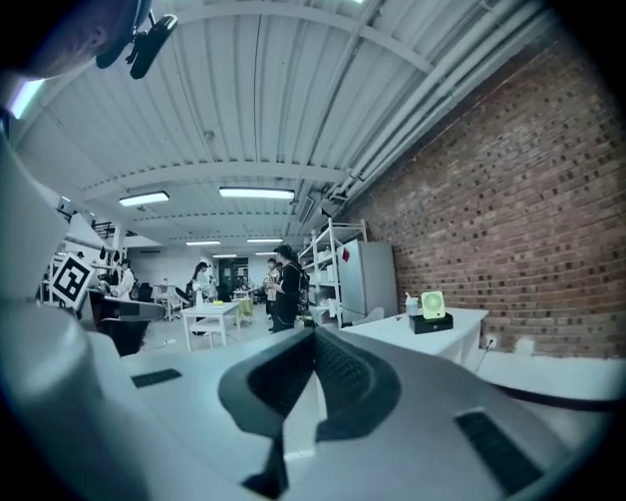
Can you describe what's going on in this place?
This looks like a busy workshop or lab seen through a wide-angle lens, with a dark two-fingered gripper in the foreground. Several people are standing around white tables in the background, under a white ribbed ceiling with long lights. A brick wall runs along the right side, near shelves and a tall grey cabinet or fridge.
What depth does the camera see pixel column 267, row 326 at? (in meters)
about 3.40m
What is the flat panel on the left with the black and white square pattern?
A fiducial marker tag
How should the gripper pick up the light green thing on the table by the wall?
Grip it gently by the sides of its dark base, without pressing on its round front.
